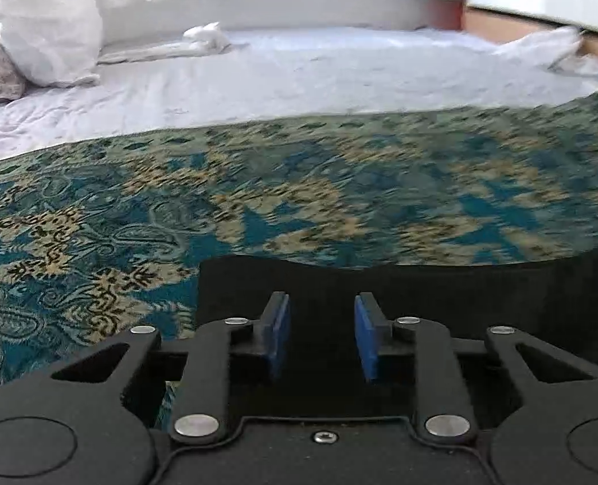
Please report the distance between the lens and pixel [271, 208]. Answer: about 36.0 cm
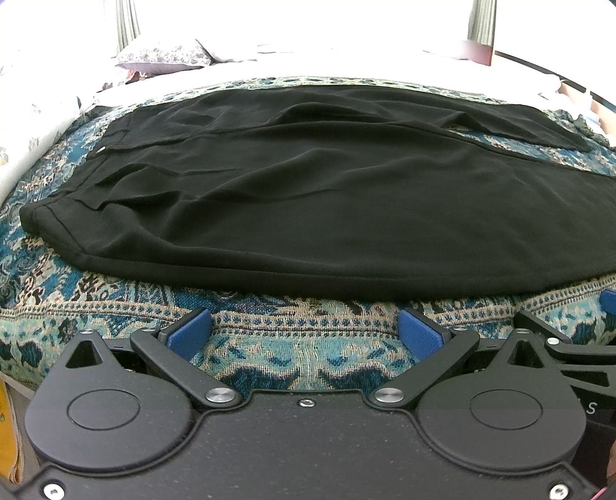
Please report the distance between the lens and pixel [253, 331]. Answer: about 14.3 cm
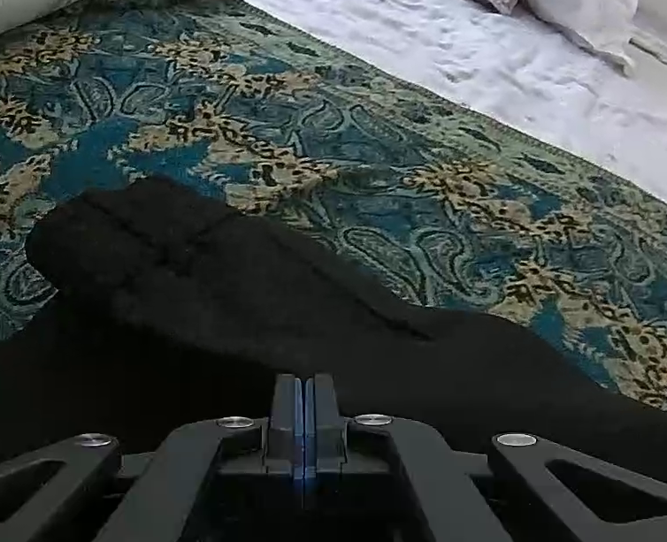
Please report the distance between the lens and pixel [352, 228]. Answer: about 35.0 cm
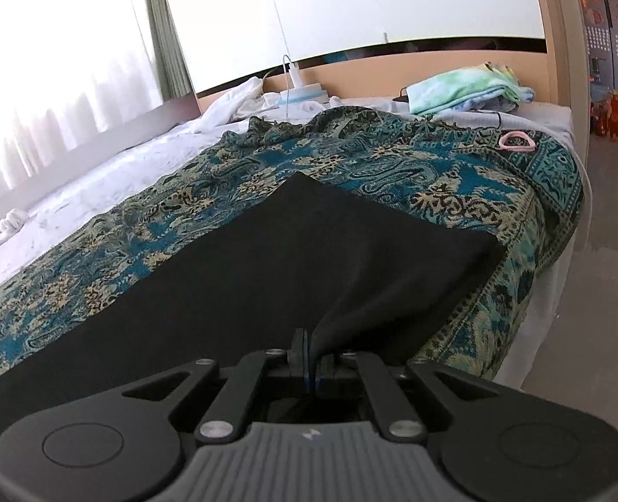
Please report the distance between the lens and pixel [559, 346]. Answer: about 57.7 cm
